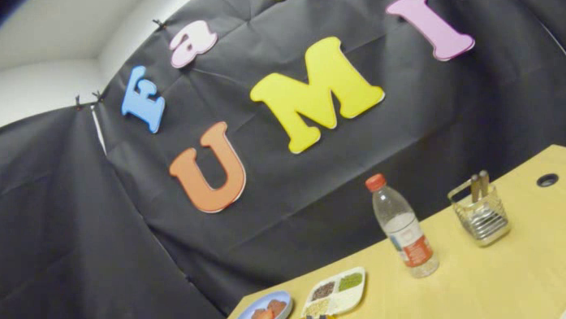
Could you tell me how far apart the wooden table seen at 530,286 and the spot at 277,146 really are?
=> 805 millimetres
Please tell me whether the wooden table seen at 530,286 or the spot at 277,146 is farther from the camera.
=> the spot at 277,146
Measured from the camera, is the spot at 386,200 farther than the spot at 401,99?
=> no
Taking 270 millimetres as the threshold, is the spot at 287,304 beyond it from the camera?
=> yes
How far does the camera sit from the spot at 295,76?
=> 837 millimetres
please estimate depth for the spot at 221,176
=> 939 millimetres
Tell me the distance from the viewpoint to the spot at 183,155.
=> 980 millimetres
